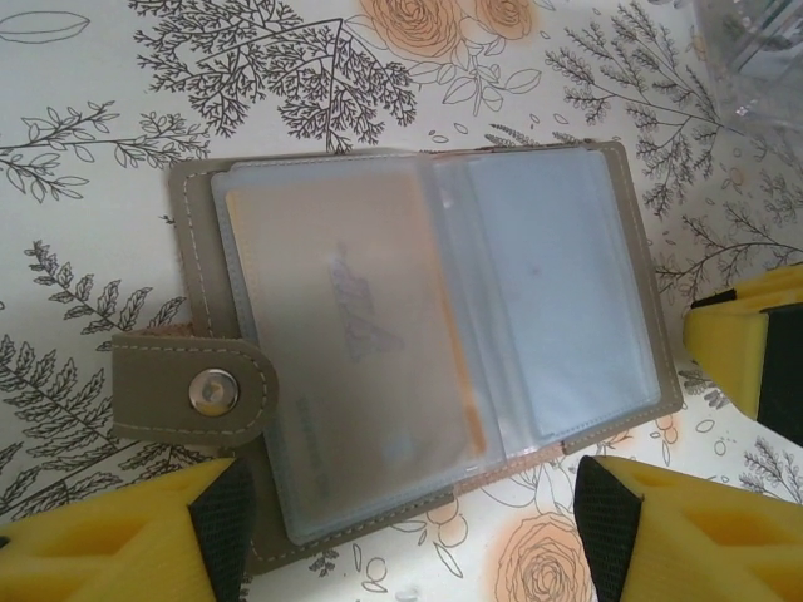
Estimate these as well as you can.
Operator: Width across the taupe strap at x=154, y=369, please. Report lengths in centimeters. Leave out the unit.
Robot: 2.2
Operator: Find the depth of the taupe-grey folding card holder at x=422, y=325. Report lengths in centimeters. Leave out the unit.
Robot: 13.9
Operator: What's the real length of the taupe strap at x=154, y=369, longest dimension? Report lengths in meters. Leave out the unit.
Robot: 0.037
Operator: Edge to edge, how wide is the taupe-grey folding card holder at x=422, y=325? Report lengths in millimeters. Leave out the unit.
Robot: 102
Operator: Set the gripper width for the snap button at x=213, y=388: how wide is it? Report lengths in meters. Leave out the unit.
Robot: 0.010
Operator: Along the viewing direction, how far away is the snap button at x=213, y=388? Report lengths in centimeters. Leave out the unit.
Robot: 10.1
